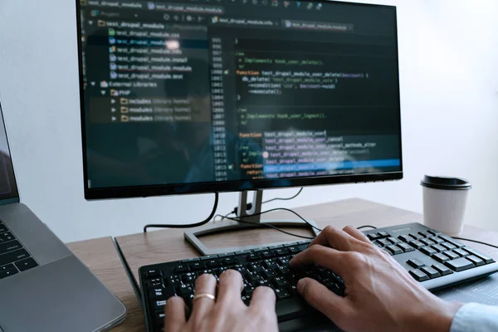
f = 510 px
To fit around the white paper coffee cup, the fingers should spread four inches.
The white paper coffee cup is at a depth of thirty-two inches.
The estimated length of the coffee cup lid is three inches.
